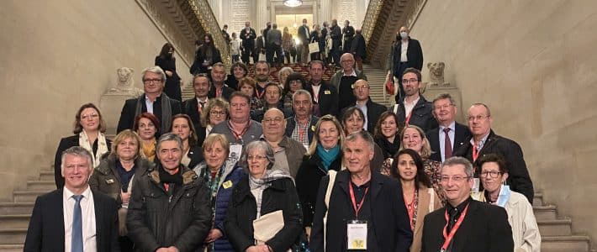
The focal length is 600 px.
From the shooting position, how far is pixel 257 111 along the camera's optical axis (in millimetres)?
7492

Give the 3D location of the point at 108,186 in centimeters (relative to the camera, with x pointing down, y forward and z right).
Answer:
(48, 471, -149)

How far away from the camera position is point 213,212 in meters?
4.62

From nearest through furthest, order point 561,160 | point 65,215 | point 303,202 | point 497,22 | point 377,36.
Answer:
point 65,215 → point 303,202 → point 561,160 → point 497,22 → point 377,36

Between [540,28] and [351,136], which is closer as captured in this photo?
[351,136]

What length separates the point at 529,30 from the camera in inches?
321

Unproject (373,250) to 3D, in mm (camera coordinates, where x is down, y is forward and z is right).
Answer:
(829, 3988, 499)

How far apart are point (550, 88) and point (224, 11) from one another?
26.9 meters

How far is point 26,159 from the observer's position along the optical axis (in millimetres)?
8109

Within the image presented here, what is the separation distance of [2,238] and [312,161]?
3.52 metres

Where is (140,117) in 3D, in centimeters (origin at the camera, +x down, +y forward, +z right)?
(-8, 572, -151)

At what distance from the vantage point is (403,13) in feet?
61.6

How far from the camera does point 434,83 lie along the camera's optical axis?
1141cm

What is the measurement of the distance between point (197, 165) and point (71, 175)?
1.45 meters

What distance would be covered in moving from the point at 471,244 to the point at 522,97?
17.6 ft

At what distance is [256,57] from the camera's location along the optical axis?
22.4 meters

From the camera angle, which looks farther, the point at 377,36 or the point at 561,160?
the point at 377,36

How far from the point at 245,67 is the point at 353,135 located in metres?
5.14

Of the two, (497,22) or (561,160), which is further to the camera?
(497,22)

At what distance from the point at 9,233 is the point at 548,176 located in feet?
20.2

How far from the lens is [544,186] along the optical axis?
7.43 metres

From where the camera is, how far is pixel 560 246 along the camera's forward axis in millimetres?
6051

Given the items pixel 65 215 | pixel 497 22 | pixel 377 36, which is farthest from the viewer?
pixel 377 36
